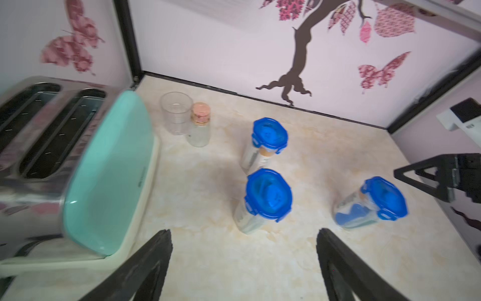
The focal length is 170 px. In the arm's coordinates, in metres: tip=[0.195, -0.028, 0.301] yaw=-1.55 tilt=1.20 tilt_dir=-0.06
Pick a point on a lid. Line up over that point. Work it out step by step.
Lid: pixel (269, 195)
Where the gripper would land: (207, 282)
Offset right in the image ≈ 0.082 m
Offset up in the image ≈ 0.105 m
Image right, in the arm's axes = (cos(yaw), sin(yaw)) = (cos(-1.55), sin(-1.55)) = (0.021, -1.000)
Image up, in the arm's axes = (-sin(yaw), cos(yaw)) = (1.000, 0.021)
Move = offset right * image right + offset up * image up = 0.082 * (0.021, -1.000) + 0.105 * (1.000, 0.021) = (0.107, -0.080) m
New position = tip + move = (0.195, -0.028) + (0.107, -0.080) = (0.302, -0.108) m
Distance to move = sqrt(0.107^2 + (-0.080)^2) = 0.134 m
Already lined up (within 0.02 m)? 0.134 >= 0.02, so no
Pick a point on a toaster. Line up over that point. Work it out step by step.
Toaster: pixel (79, 141)
Where the gripper would land: (207, 282)
Offset right in the image ≈ -0.191 m
Offset up in the image ≈ 0.118 m
Image right, in the arm's axes = (cos(yaw), sin(yaw)) = (cos(-1.55), sin(-1.55)) = (0.021, -1.000)
Image up, in the arm's axes = (-sin(yaw), cos(yaw)) = (1.000, 0.021)
Move = offset right * image right + offset up * image up = -0.191 * (0.021, -1.000) + 0.118 * (1.000, 0.021) = (0.114, 0.193) m
New position = tip + move = (0.195, -0.028) + (0.114, 0.193) = (0.309, 0.165) m
Distance to move = sqrt(0.114^2 + 0.193^2) = 0.224 m
Already lined up (within 0.02 m)? 0.224 >= 0.02, so no
